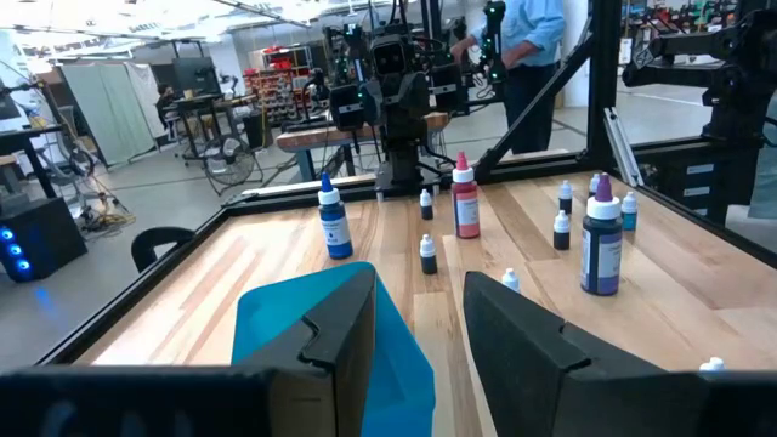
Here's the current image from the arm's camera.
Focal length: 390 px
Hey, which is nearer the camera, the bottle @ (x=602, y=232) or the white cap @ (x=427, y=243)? the bottle
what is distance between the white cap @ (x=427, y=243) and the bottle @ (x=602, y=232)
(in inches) roughly 7.5 inches
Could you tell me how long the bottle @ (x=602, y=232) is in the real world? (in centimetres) roughly 12.1 centimetres
